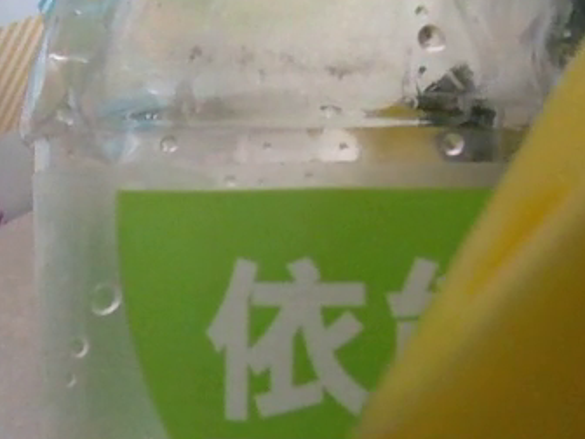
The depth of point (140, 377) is 6.2 cm.
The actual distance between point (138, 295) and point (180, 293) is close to 0.4 cm.
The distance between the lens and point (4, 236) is 60.2 cm.
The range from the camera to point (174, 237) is 6.1 cm.
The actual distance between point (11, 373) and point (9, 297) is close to 8.0 cm.
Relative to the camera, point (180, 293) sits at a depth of 6.1 cm.
